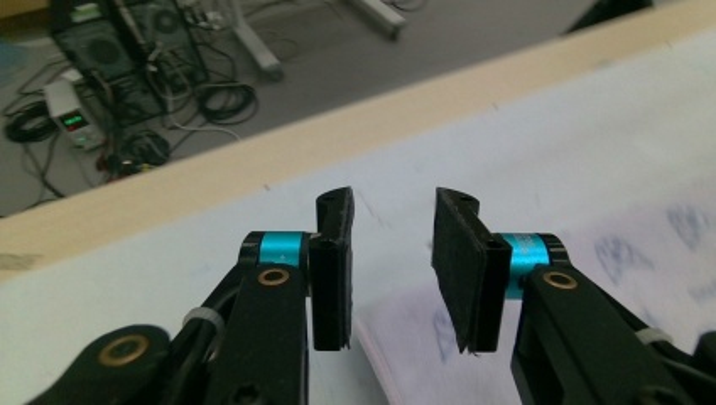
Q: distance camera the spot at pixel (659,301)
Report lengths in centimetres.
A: Maybe 20.1 cm.
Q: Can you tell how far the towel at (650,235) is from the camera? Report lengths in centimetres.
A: The towel at (650,235) sits about 22.6 cm away.
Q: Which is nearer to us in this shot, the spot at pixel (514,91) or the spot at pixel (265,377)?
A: Going with the spot at pixel (265,377).
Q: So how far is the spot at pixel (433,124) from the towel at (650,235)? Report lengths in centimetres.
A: Best guess: 16.5 cm.
